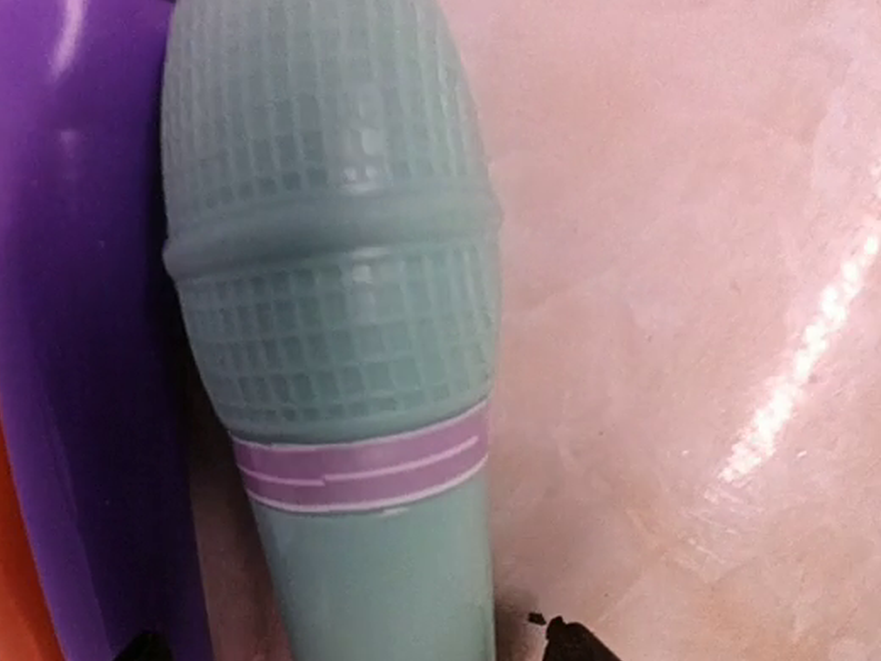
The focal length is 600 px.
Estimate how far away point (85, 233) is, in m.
0.079
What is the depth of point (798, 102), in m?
0.076
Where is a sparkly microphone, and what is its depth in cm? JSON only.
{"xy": [331, 251], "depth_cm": 6.2}
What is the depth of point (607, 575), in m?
0.100
